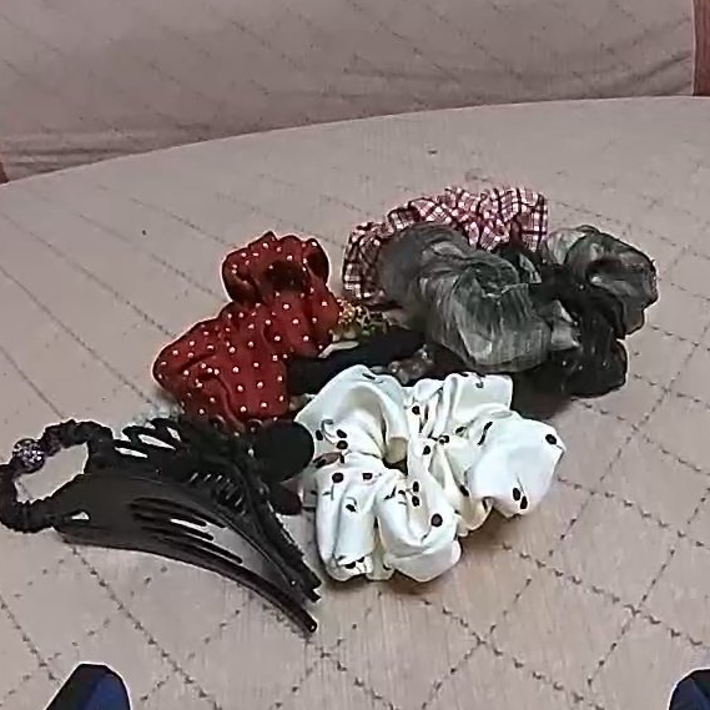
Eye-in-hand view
Prompt: Measure the width of the white scrunchie at (408, 467) from the image.
Options: 26 centimetres | 8 centimetres | 12 centimetres | 17 centimetres
Response: 8 centimetres

Prompt: How far into the scene is the white scrunchie at (408, 467), counting from the camera?
Options: 46 centimetres | 22 centimetres | 97 centimetres
Response: 22 centimetres

